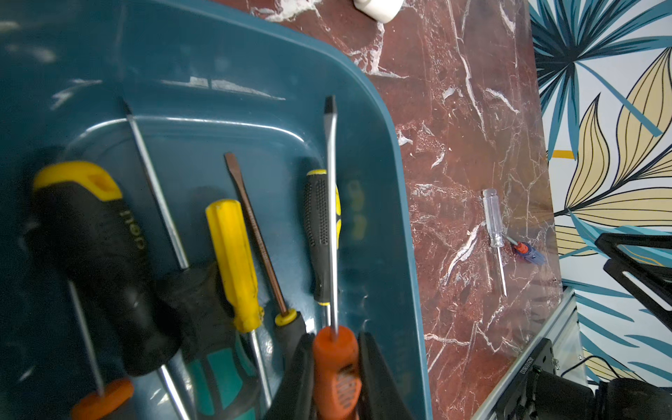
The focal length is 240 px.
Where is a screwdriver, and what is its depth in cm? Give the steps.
Location: (316, 217)
Endpoints: (314, 170), (318, 304)
Span in pixels = sqrt((318 - 314)^2 + (304 - 170)^2) = 134 px
Real span: about 8.3 cm
Distance from the camera = focal length * real span / span in pixels = 240 * 8.3 / 134 = 14.9 cm
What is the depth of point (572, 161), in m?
0.51
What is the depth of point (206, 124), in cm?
13.1
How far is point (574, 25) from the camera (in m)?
0.48
